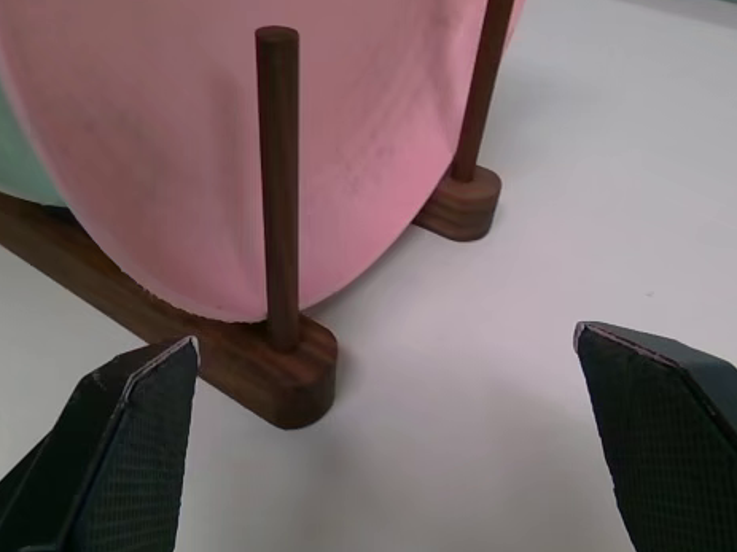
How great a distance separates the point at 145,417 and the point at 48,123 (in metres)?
0.041

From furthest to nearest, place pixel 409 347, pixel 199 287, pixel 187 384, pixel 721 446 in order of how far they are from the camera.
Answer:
1. pixel 409 347
2. pixel 199 287
3. pixel 187 384
4. pixel 721 446

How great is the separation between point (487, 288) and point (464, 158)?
0.146ft

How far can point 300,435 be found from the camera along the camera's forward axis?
0.530 feet

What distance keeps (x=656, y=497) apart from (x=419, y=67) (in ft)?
0.555

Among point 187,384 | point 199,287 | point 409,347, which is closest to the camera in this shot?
point 187,384

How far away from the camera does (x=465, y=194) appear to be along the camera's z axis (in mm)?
215

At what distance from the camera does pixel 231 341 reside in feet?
0.517

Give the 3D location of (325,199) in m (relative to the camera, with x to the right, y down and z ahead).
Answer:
(-0.013, -0.022, 0.185)

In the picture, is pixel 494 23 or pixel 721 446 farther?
pixel 494 23

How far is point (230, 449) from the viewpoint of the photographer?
15.8 cm

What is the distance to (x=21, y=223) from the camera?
0.194 m

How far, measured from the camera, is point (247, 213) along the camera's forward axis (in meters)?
0.148

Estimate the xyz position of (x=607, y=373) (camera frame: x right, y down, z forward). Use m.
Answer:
(0.035, 0.015, 0.095)

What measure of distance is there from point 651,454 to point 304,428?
99 mm

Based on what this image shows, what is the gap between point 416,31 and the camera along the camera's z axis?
21.1 cm

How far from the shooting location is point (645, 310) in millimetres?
202

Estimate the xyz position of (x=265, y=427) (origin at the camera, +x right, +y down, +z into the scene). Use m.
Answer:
(-0.027, 0.040, 0.163)

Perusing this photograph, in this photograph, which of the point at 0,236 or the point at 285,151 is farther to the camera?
the point at 0,236

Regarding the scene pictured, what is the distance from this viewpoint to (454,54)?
223mm

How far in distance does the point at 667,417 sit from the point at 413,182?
0.145 m

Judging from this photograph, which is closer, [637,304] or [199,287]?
[199,287]

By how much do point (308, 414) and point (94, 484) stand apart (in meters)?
0.100
